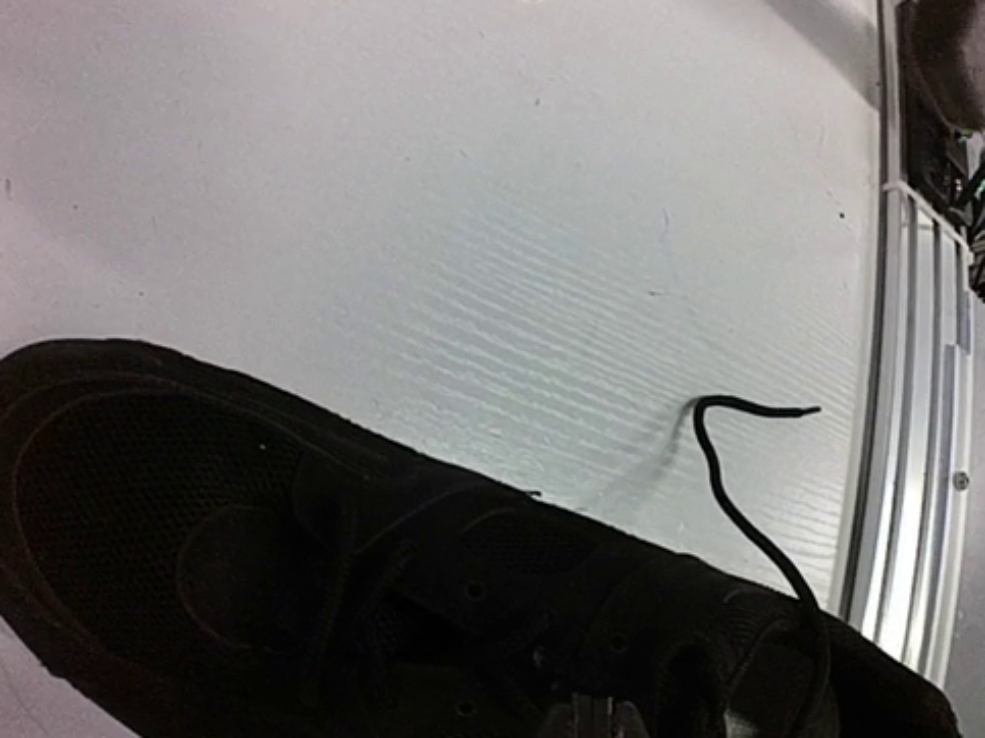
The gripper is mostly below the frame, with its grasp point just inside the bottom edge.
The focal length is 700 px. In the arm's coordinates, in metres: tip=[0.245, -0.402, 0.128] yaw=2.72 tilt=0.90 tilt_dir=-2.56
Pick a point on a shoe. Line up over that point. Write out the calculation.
Shoe: pixel (341, 620)
Where the gripper would land: (487, 684)
Gap right in the image ≈ -0.026 m
Gap up in the image ≈ 0.012 m
Image right, in the arm's axes = (cos(yaw), sin(yaw)) = (cos(2.72), sin(2.72)) = (-0.912, 0.409)
Image up, in the arm's axes = (-sin(yaw), cos(yaw)) = (-0.409, -0.912)
Move = gap right * image right + gap up * image up = -0.026 * (-0.912, 0.409) + 0.012 * (-0.409, -0.912) = (0.019, -0.022) m
Goal = tip + move = (0.245, -0.402) + (0.019, -0.022) = (0.264, -0.424) m
Distance to move = sqrt(0.019^2 + (-0.022)^2) = 0.029 m
Lined up to begin with (within 0.02 m)? 0.029 >= 0.02, so no
